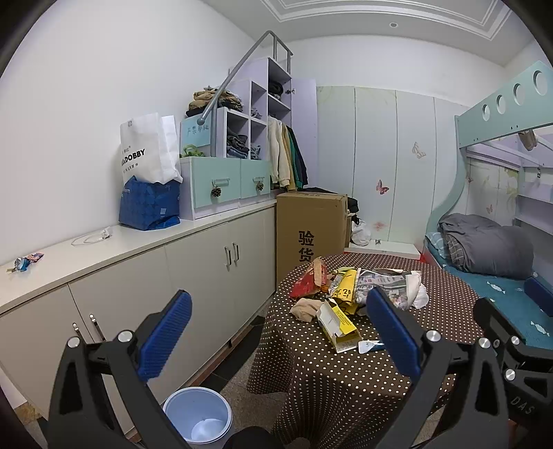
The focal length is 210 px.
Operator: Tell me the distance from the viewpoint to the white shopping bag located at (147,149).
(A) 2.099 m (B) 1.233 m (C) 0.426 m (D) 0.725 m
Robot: (D)
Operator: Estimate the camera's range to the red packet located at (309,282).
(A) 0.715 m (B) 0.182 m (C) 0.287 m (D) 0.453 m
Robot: (D)
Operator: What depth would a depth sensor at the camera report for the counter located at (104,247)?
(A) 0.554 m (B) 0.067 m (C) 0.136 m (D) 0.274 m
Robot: (A)
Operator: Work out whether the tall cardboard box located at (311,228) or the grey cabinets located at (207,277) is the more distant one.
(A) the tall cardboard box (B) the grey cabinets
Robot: (A)
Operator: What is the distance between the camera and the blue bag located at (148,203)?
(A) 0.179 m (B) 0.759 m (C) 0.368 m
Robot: (B)
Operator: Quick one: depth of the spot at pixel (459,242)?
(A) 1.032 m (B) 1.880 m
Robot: (A)
